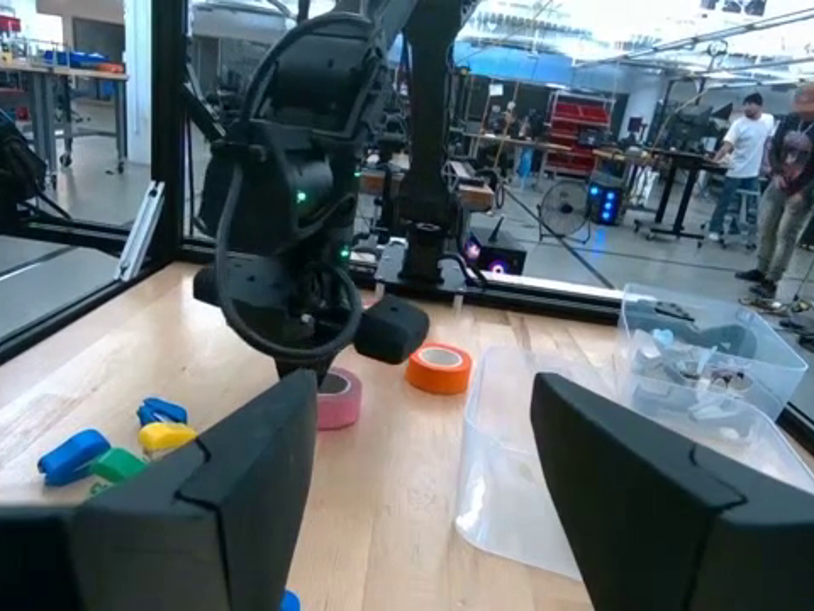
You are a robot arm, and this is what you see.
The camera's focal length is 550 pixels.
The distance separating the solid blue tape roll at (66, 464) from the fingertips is 12 inches.
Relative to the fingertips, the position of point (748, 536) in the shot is lower.
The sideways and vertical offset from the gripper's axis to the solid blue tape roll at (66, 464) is 8 inches left and 6 inches down.
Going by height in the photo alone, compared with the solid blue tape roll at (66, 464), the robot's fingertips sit higher.
